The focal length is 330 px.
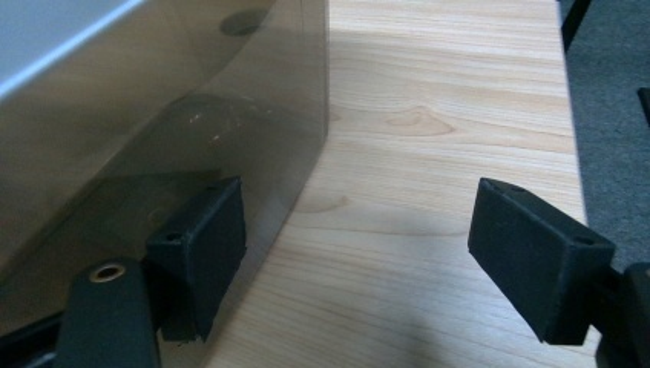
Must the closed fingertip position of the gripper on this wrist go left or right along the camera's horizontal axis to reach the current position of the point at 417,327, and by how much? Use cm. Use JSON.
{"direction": "right", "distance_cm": 2.8}

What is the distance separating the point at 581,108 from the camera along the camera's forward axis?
3.391 feet

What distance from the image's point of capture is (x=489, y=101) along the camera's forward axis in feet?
0.660

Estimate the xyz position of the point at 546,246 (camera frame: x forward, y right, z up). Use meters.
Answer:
(0.071, 0.048, -0.013)

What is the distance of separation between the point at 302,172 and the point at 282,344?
81 mm

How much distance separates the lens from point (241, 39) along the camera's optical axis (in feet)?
0.278

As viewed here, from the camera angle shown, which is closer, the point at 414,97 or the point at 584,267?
the point at 584,267

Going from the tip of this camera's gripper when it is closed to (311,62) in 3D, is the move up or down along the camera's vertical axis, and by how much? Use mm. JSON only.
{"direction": "up", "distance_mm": 61}

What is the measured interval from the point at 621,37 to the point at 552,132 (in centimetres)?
151.8

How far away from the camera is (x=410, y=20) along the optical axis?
0.883 feet

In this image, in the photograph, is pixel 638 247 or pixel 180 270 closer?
pixel 180 270

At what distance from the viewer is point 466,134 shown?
18.7 cm

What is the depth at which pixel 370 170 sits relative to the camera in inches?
7.04

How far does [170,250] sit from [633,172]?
1173 mm

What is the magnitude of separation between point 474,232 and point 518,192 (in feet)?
0.062

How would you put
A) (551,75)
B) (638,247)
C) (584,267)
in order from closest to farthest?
(584,267)
(551,75)
(638,247)

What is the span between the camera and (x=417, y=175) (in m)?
0.174

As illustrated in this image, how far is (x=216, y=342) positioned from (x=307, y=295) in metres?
0.041

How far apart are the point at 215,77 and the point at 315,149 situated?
10.0cm

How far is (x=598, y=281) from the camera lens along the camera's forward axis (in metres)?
0.066

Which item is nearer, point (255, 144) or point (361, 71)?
point (255, 144)

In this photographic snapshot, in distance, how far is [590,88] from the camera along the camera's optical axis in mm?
1082

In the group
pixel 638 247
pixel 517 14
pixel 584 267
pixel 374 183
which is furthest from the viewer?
pixel 638 247

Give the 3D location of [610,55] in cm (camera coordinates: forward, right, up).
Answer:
(116.9, 101.6, 45.6)

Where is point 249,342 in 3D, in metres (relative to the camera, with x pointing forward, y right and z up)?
(0.132, -0.030, -0.063)

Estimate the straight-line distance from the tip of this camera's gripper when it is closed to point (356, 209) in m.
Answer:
0.054

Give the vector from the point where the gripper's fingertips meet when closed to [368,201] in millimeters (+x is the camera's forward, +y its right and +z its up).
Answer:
(55, 14, 0)
